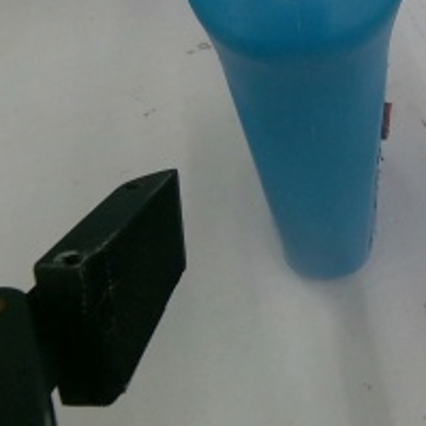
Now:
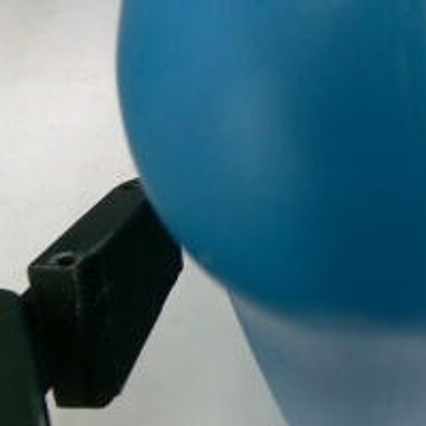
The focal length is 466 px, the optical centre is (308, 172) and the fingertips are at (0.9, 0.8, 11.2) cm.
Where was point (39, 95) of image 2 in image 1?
[55, 33]
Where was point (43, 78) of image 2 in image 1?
[56, 18]
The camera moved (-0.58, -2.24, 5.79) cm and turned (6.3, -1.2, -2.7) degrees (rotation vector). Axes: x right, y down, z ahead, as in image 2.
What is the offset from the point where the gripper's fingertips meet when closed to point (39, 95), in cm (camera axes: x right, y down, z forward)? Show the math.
In image 1: (55, 33)
Lens distortion: small
With the camera's turn undone = (55, 33) rotated by (-6.3, 1.2, 2.7) degrees = (79, 77)
Parallax in x = 79 - 39 = 40 px
Pixels from centre = 79 - 308 = -229 px
Depth = (focal length · move right - pixels from centre · move ahead) / parallax = (466 · (-0.58) - (-229) · 5.79) / 40 = (-270.28 - (-1325.91)) / 40 = 1055.63 / 40 = 26.4 cm
Right of the camera ≈ -15.4 cm
Down from the camera ≈ -4.4 cm
From the fingertips = (right, down, depth) - fingertips = (-15.4, -4.4, 26.4) - (0.9, 0.8, 11.2) = (-16.3, -5.2, 15.2) cm
Is that point where the fingertips would close? no
